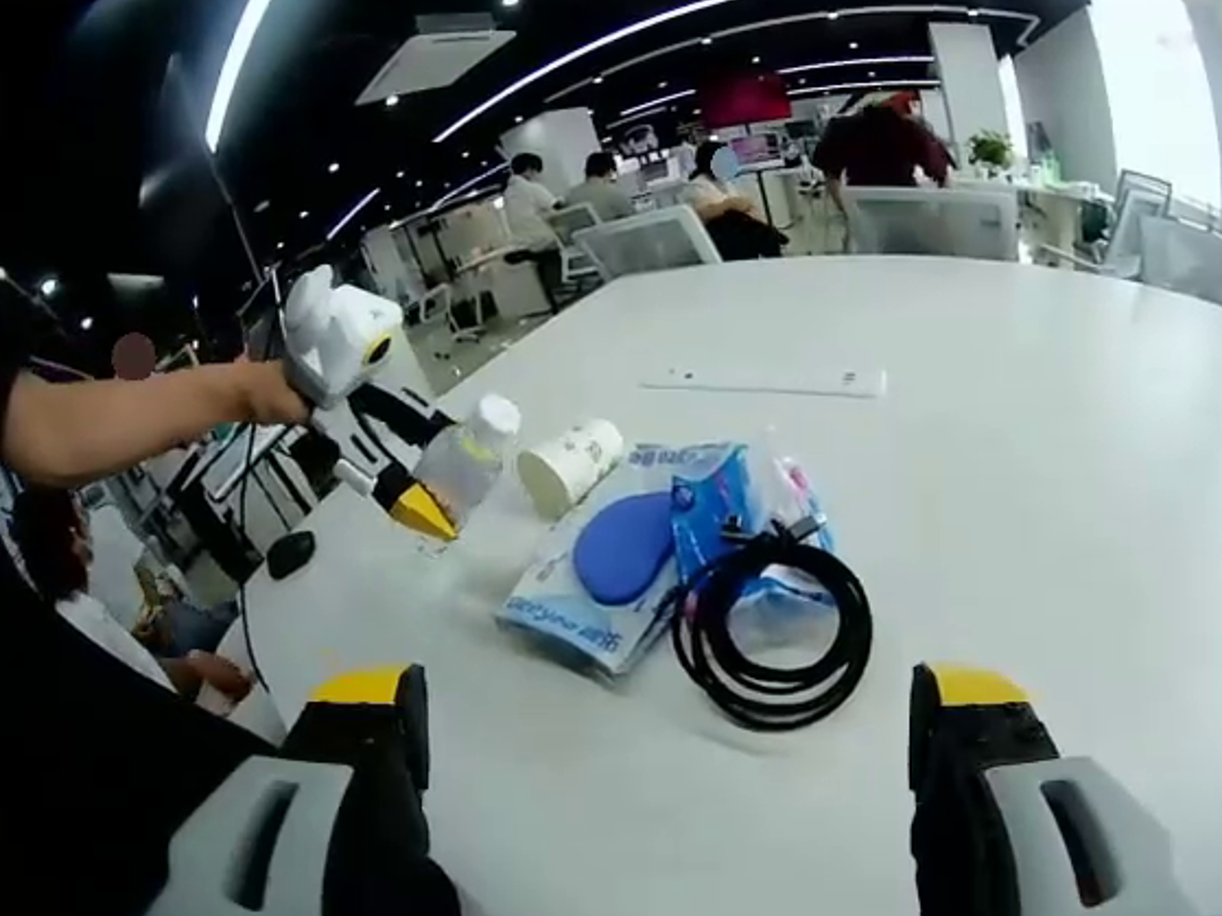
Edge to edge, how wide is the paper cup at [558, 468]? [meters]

0.056 m

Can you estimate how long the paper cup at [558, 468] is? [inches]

3.9 in

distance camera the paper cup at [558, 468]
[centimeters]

40.3 cm

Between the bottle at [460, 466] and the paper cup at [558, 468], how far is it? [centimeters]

12.4 cm

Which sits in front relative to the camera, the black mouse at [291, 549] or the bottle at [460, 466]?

The bottle

